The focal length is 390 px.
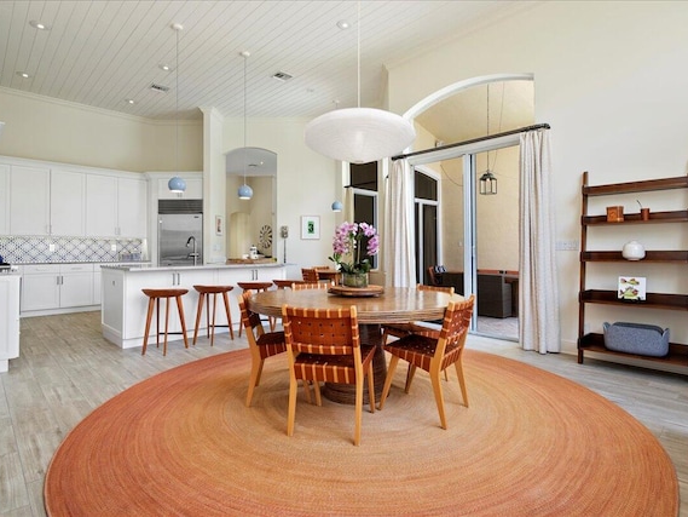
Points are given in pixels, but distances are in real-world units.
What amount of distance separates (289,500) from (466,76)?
5171 millimetres

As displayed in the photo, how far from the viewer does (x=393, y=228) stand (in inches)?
232

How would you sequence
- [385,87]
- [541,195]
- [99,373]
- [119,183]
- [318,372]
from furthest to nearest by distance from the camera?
1. [119,183]
2. [385,87]
3. [541,195]
4. [99,373]
5. [318,372]

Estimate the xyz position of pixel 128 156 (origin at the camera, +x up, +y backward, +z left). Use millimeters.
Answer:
(2153, -8181, 4559)

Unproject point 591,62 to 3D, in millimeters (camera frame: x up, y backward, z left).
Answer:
(2044, -4051, -2585)

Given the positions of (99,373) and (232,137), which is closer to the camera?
(99,373)

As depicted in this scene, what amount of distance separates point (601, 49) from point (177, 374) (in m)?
5.25

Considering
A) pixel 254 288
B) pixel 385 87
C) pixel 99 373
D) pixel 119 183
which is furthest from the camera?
pixel 119 183

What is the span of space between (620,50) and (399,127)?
8.68ft

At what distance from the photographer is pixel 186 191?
8023 mm

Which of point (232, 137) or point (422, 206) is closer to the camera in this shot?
point (422, 206)

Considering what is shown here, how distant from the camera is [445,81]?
533 cm

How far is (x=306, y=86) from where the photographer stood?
6.82 m

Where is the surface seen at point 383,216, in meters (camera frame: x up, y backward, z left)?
(0.68, -6.25, -0.64)

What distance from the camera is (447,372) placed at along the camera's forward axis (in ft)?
11.8

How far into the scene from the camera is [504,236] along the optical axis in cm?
687

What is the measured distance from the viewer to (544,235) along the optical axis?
169 inches

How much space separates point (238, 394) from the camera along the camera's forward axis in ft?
9.76

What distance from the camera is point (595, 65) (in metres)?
4.03

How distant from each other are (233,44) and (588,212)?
4.99 m

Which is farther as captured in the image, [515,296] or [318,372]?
[515,296]

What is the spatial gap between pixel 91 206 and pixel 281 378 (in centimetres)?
627

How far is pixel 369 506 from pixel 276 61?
19.6 ft
